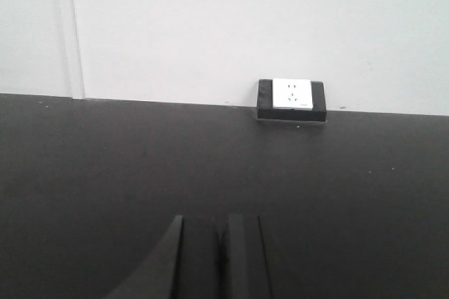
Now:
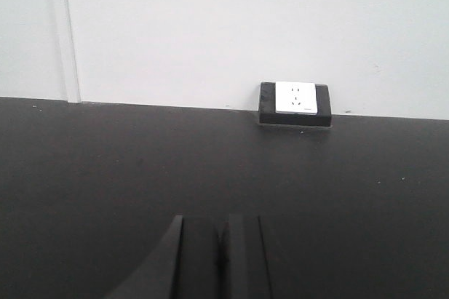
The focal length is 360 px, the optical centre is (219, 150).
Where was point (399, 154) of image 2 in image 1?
[390, 147]
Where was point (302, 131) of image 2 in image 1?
[298, 126]
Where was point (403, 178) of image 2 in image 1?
[393, 169]
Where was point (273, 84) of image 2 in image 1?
[271, 80]
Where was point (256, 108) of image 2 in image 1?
[254, 104]
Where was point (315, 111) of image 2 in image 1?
[311, 107]
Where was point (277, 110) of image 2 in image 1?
[274, 105]
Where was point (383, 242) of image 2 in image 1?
[371, 226]
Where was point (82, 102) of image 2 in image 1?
[86, 98]
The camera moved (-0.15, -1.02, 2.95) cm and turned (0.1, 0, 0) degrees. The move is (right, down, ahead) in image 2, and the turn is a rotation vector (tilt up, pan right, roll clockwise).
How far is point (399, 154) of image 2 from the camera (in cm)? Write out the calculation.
Match in image 1: (390, 147)
Lens distortion: small
Without the rotation = (390, 147) rotated by (-0.1, 0, 0) degrees = (390, 148)
Parallax in x = 390 − 399 = -9 px, too small to triangulate
Estimated depth ≈ 63.3 cm
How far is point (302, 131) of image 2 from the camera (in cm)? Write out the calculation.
Match in image 1: (298, 126)
Lens distortion: small
Without the rotation = (298, 126) rotated by (-0.1, 0, 0) degrees = (298, 127)
Parallax in x = 298 − 302 = -4 px, too small to triangulate
Estimated depth ≈ 71.9 cm
